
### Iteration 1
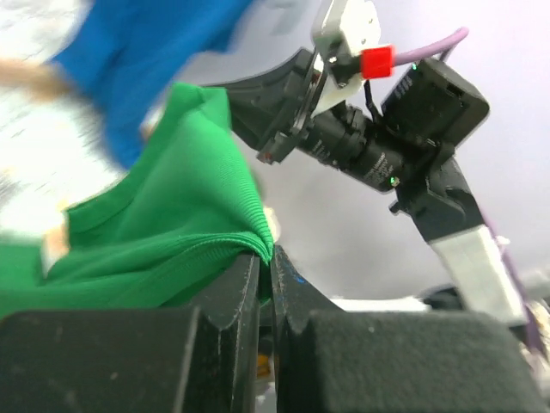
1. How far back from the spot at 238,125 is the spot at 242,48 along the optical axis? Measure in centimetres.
The depth offset of the spot at 242,48 relative to the spot at 238,125 is 37.0 cm.
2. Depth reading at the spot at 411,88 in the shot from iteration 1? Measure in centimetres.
The range from the camera to the spot at 411,88 in the shot from iteration 1 is 26.0 cm.

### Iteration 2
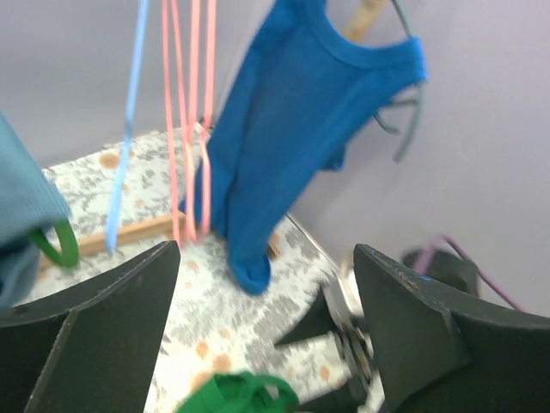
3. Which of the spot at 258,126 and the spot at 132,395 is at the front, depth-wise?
Looking at the spot at 258,126 and the spot at 132,395, the camera sits closer to the spot at 132,395.
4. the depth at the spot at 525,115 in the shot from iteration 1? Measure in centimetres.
Along the camera's viewing axis, the spot at 525,115 in the shot from iteration 1 is 54.7 cm out.
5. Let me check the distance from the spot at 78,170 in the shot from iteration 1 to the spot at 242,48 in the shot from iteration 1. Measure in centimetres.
The spot at 78,170 in the shot from iteration 1 and the spot at 242,48 in the shot from iteration 1 are 39.6 cm apart.
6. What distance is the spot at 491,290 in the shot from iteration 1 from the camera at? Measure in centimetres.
In camera coordinates, the spot at 491,290 in the shot from iteration 1 has a depth of 37.5 cm.
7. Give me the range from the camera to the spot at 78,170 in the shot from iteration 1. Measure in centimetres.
Relative to the camera, the spot at 78,170 in the shot from iteration 1 sits at a depth of 54.3 cm.
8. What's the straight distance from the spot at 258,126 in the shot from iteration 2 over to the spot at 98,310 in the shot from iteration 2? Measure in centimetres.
The straight-line distance between the spot at 258,126 in the shot from iteration 2 and the spot at 98,310 in the shot from iteration 2 is 49.7 cm.
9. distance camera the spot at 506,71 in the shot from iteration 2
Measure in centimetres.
The spot at 506,71 in the shot from iteration 2 appears at a camera distance of 45.4 cm.
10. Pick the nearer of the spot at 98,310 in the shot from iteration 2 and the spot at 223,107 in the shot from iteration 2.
In the depth comparison of the spot at 98,310 in the shot from iteration 2 and the spot at 223,107 in the shot from iteration 2, the closer one is the spot at 98,310 in the shot from iteration 2.
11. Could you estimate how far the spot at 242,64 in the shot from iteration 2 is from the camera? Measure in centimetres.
The spot at 242,64 in the shot from iteration 2 sits 51.6 cm from the camera.
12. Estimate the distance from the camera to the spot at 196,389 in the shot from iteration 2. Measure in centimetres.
Relative to the camera, the spot at 196,389 in the shot from iteration 2 sits at a depth of 48.7 cm.
